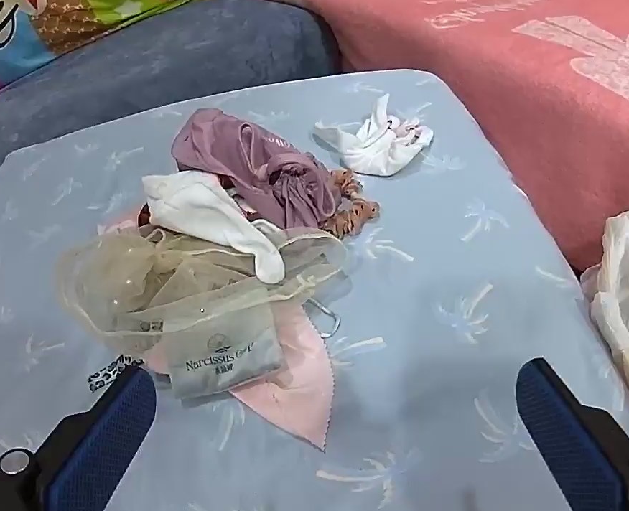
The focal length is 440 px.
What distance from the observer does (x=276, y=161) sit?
0.303 m

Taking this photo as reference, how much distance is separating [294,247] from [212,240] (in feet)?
0.182

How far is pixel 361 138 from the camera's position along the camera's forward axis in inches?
16.71

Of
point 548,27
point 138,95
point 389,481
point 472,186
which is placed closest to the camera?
point 389,481

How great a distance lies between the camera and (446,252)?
1.084ft

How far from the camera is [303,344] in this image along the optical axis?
292 millimetres

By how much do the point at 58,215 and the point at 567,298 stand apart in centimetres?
49.8

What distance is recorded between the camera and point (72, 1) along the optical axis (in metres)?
0.760

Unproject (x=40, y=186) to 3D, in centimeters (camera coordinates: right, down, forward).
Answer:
(-35.2, -8.4, 48.2)

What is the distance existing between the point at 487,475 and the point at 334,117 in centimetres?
39.0

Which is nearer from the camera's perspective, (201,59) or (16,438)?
(16,438)

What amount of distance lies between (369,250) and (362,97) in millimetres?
243

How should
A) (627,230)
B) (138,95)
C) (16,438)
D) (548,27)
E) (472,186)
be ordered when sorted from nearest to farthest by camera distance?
(16,438), (627,230), (472,186), (548,27), (138,95)

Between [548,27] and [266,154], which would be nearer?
[266,154]

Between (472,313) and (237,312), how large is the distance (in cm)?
16.0

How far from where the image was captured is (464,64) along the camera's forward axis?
1.698ft

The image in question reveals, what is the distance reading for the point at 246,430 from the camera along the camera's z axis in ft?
0.843

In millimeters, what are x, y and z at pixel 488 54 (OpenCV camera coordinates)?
(218, -252, 484)

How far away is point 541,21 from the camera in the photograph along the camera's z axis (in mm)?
528

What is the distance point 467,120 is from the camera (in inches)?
17.77

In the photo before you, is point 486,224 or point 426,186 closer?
point 486,224

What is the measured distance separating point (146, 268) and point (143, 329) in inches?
1.67

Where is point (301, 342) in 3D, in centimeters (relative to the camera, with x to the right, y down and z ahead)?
(-0.9, 5.8, 29.2)
